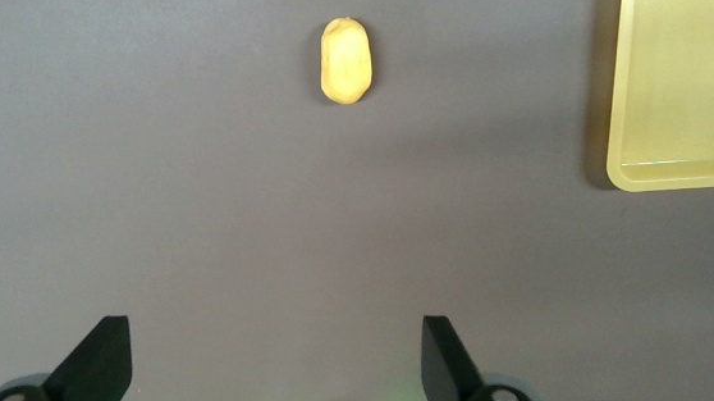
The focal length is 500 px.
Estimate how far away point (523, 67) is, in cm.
56.2
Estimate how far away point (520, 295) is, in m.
0.633
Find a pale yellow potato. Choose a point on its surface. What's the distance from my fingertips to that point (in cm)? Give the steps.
Where the fingertips would meet: at (277, 349), depth ~ 16.4 cm
Pale yellow potato: at (346, 46), depth ~ 52.4 cm
Forward = object depth - fingertip depth = 52.4 - 16.4 = 36.0 cm
Right of the fingertips ~ 5.0 cm
Down from the fingertips ~ -18.4 cm
Total distance = sqrt(forward**2 + right**2 + down**2) = sqrt(36.0**2 + 5.0**2 + (-18.4)**2) = 40.7 cm
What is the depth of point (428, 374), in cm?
14.5
